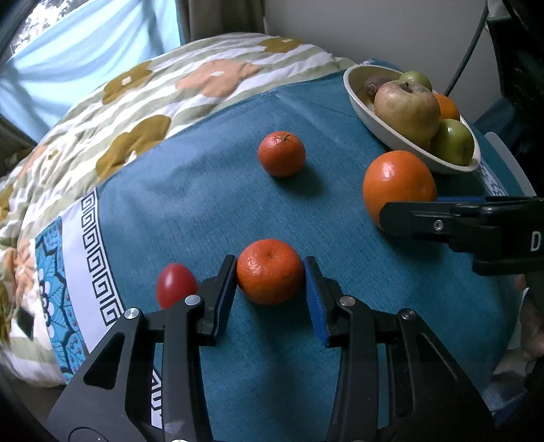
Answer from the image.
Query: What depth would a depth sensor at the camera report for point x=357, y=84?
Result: Around 21.4 cm.
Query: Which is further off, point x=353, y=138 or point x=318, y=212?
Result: Point x=353, y=138.
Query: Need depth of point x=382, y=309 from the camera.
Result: Around 11.5 cm.
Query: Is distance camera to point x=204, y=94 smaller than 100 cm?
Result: Yes.
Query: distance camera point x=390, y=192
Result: Around 11.3 cm.
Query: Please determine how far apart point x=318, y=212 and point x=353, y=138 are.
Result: Around 9.5 cm.
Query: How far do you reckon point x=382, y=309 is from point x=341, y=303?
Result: Around 7.1 cm.
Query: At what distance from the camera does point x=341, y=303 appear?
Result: Around 7.4 cm.
